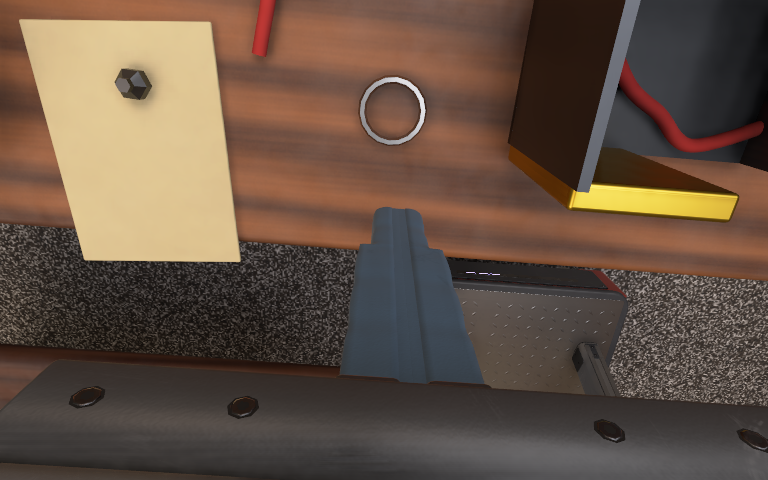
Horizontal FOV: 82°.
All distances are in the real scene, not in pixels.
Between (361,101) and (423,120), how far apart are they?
4.6cm

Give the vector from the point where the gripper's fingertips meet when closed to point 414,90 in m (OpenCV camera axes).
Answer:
(0.016, -0.102, 0.104)

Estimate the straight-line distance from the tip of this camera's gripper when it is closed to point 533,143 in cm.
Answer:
12.5

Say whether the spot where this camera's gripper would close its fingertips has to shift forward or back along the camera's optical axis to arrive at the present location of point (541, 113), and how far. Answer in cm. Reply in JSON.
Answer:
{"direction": "forward", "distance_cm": 5.9}

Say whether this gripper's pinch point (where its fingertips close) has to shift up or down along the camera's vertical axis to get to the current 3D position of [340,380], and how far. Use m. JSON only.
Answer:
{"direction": "down", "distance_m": 0.028}

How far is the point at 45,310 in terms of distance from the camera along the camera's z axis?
1.295 metres

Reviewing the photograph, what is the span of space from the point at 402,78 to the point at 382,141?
0.150 feet

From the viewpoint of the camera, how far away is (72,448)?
0.198 ft

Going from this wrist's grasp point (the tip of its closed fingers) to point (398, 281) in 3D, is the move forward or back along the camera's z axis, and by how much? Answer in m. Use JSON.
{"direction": "back", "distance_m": 0.071}

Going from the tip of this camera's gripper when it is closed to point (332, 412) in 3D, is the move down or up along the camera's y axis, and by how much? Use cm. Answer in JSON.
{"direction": "down", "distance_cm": 3.1}

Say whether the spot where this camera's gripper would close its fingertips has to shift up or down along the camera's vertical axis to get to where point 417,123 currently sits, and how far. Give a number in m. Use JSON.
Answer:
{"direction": "up", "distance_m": 0.081}

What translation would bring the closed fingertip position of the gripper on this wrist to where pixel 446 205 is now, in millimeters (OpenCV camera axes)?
(44, -24, 144)

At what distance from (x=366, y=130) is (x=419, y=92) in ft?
0.151

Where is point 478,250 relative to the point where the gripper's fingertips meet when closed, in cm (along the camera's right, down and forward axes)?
(7.3, 1.2, 15.8)

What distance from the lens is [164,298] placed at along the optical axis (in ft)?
4.197

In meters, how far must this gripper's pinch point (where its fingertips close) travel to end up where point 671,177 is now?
0.158

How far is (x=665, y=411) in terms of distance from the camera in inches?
3.01

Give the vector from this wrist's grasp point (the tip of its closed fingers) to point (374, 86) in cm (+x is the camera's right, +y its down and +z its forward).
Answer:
(-1.2, -10.4, 10.3)

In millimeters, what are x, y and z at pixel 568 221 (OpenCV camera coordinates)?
(148, -15, 357)

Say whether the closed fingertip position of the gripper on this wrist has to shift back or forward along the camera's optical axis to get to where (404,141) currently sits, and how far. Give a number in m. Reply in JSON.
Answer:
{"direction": "forward", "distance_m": 0.118}
